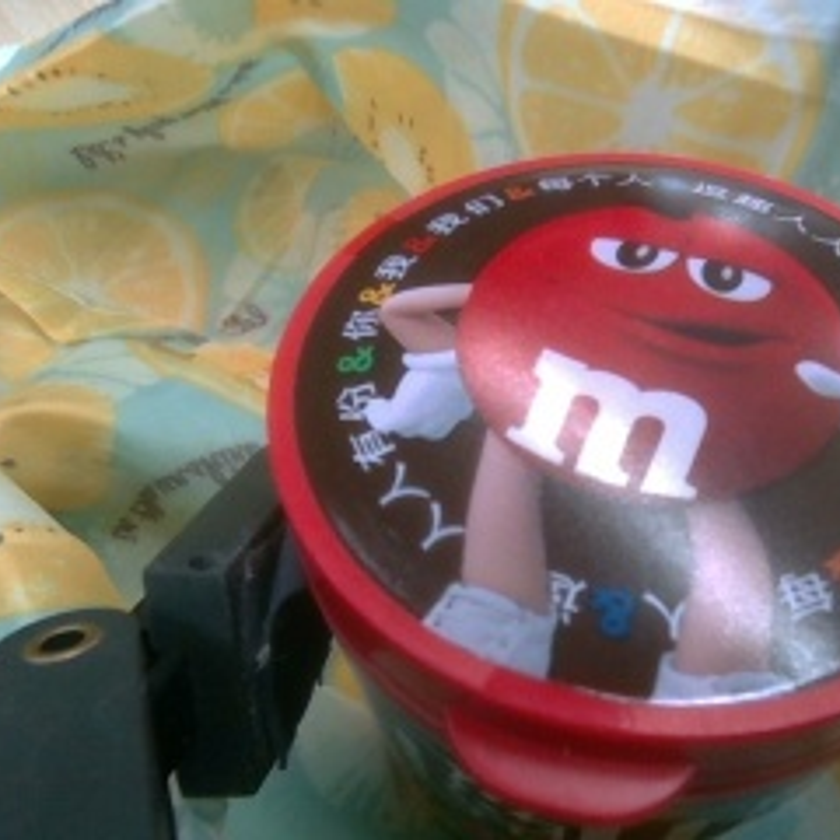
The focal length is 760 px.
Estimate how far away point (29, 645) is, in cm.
6.2
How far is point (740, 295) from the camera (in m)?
0.07
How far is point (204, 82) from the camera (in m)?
0.15
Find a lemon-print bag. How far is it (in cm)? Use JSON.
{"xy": [75, 218], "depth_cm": 16.7}
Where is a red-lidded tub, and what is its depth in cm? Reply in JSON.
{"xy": [652, 453], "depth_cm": 6.3}
